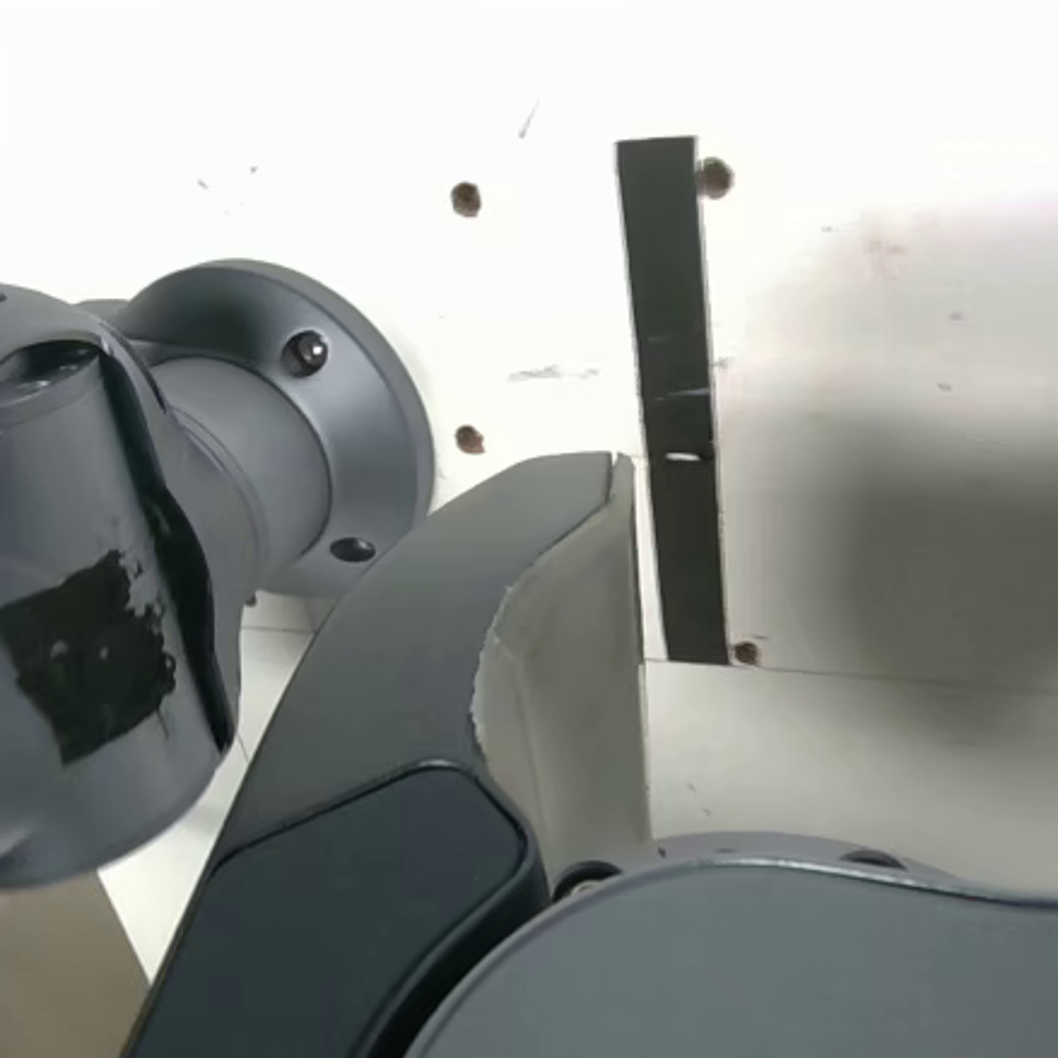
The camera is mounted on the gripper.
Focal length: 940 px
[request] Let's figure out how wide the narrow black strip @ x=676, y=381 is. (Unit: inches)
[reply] Roughly 0.8 inches.
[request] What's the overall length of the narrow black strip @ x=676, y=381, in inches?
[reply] It comes to about 5.9 inches.
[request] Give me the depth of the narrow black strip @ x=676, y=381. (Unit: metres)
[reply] I'd estimate 0.249 metres.
